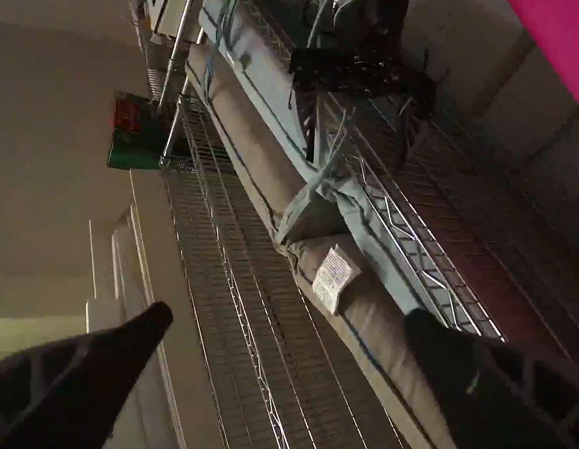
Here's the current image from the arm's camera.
(1) Determine whether the spot at (182, 364) is positioned farther from the camera than the spot at (441, 180).
Solution: Yes
(2) Identify whichever of the spot at (191, 287) and the spot at (154, 118) lies farther from the camera. Answer in a sentence.
Solution: The spot at (154, 118) lies farther out.
(3) From the camera, how far is the spot at (306, 252)? Tell me briefly.
Solution: Roughly 581 mm from the viewpoint.
